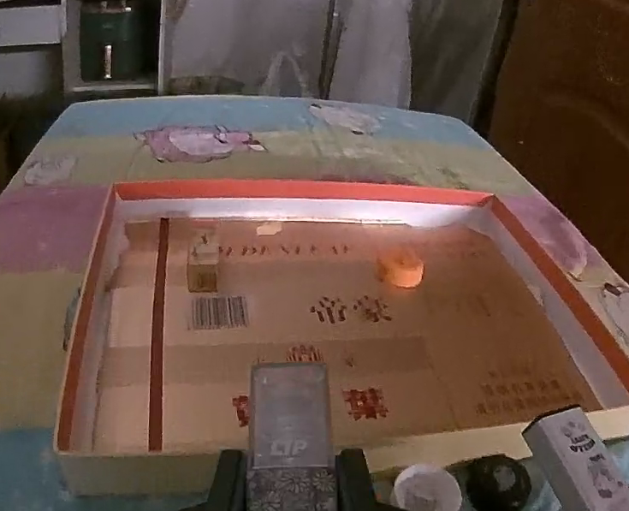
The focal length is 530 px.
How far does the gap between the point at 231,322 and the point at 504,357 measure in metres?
0.163

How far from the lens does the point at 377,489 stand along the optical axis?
215 millimetres

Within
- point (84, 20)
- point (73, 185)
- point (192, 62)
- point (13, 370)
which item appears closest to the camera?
point (13, 370)

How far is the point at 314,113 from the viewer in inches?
25.26

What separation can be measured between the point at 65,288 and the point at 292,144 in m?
0.305

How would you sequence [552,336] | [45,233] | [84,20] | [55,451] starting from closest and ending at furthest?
[55,451] < [552,336] < [45,233] < [84,20]

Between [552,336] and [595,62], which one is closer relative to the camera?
[552,336]

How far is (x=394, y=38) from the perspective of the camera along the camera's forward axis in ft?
4.701

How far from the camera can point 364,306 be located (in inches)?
12.49

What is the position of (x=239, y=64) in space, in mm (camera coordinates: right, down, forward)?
(-301, -795, 2061)

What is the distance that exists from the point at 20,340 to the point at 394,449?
0.684ft

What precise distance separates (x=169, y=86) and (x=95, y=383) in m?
1.909

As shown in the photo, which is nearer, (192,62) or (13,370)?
(13,370)

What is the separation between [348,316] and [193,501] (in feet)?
0.478

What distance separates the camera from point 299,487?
4.07 inches

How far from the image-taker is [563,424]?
6.05 inches

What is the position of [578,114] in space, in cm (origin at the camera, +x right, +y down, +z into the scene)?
(48.7, -27.6, 87.1)

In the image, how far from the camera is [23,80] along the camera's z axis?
1.701 m

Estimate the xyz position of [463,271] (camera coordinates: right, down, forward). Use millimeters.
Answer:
(106, 10, 366)

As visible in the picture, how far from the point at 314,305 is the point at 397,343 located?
5.4cm

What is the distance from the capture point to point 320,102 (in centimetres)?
68.9

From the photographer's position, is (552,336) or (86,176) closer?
(552,336)

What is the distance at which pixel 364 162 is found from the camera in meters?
0.523
